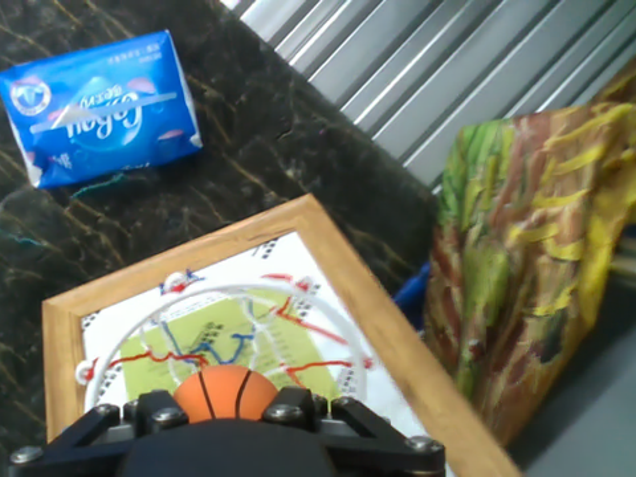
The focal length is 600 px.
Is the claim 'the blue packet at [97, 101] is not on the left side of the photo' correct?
no
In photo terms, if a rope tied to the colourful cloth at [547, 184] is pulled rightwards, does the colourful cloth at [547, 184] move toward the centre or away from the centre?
away from the centre
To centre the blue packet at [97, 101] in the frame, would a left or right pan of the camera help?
left
